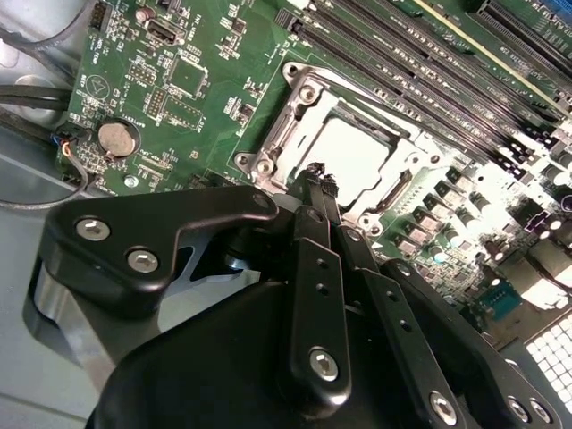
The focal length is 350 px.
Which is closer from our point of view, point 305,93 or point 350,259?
point 350,259

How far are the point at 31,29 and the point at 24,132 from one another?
6.1cm

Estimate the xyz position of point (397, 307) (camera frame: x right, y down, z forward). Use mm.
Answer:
(29, 24, 90)

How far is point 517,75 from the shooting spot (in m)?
0.174

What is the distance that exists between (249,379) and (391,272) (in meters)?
0.068

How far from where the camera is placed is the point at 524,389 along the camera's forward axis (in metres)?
0.084

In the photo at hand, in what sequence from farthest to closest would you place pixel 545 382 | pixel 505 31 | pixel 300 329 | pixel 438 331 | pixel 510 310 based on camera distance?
pixel 510 310, pixel 545 382, pixel 505 31, pixel 438 331, pixel 300 329

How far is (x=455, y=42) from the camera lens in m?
0.166

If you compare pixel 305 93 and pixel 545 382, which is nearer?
pixel 305 93

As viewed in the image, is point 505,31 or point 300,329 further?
point 505,31

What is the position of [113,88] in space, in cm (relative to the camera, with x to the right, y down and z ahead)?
(-9.0, -6.6, 18.5)

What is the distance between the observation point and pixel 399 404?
6.7cm

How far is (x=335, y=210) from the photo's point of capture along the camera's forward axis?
14.1 cm

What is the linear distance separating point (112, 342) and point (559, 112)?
22.1 cm

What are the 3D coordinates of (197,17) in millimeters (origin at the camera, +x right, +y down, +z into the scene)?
(-41, -93, 167)

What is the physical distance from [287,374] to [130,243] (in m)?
0.042

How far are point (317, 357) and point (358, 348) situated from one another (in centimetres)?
1.9

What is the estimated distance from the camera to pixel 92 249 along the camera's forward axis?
0.225 ft

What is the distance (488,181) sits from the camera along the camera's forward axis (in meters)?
0.207

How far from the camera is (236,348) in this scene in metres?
0.068

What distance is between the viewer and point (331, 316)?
7.6cm

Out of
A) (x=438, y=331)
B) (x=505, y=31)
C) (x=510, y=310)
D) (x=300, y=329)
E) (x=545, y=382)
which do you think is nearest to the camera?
(x=300, y=329)

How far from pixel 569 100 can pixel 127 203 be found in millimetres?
215
